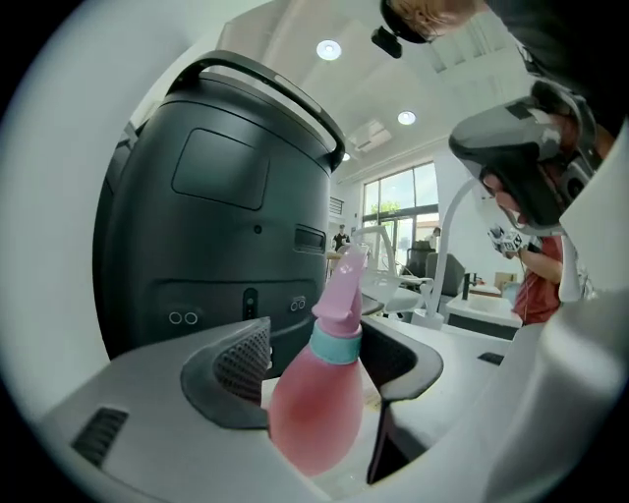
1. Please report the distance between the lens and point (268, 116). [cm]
About 25 centimetres
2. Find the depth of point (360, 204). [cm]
About 641 centimetres
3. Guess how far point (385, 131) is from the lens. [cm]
About 406 centimetres
